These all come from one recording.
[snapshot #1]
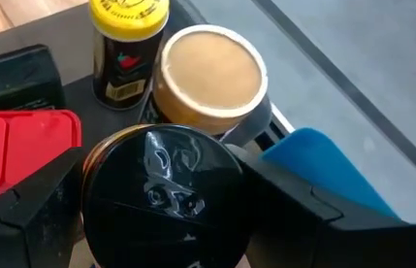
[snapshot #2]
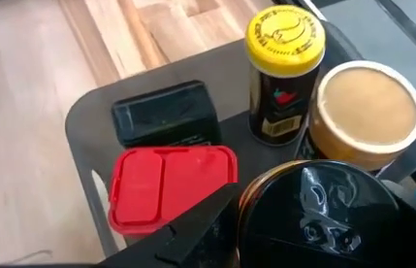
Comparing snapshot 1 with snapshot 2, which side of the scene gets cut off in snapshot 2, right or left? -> right
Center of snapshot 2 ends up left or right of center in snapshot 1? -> left
